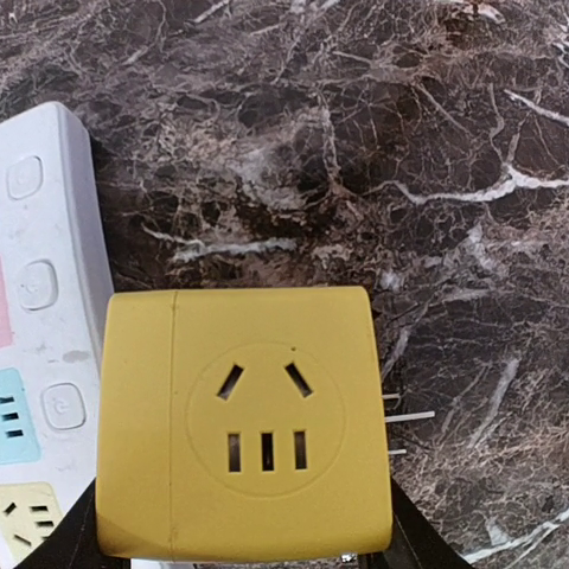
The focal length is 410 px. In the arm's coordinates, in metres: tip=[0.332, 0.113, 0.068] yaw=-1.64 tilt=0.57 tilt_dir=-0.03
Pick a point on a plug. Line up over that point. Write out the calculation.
Plug: pixel (243, 433)
Going straight down, the gripper lands at: (256, 491)
Gap right in the picture: about -0.001 m
Gap up in the picture: about 0.021 m
Picture right, in the arm's axes = (cos(yaw), sin(yaw)) = (cos(-1.64), sin(-1.64)) = (-0.069, -0.998)
Picture up, in the arm's axes = (-sin(yaw), cos(yaw)) = (0.998, -0.069)
Move = gap right * picture right + gap up * picture up = -0.001 * (-0.069, -0.998) + 0.021 * (0.998, -0.069) = (0.021, 0.000) m
Goal = tip + move = (0.332, 0.113) + (0.021, 0.000) = (0.353, 0.113) m
Distance to move = sqrt(0.021^2 + 0.000^2) = 0.021 m
Lined up before moving (within 0.02 m)? 0.021 >= 0.02, so no
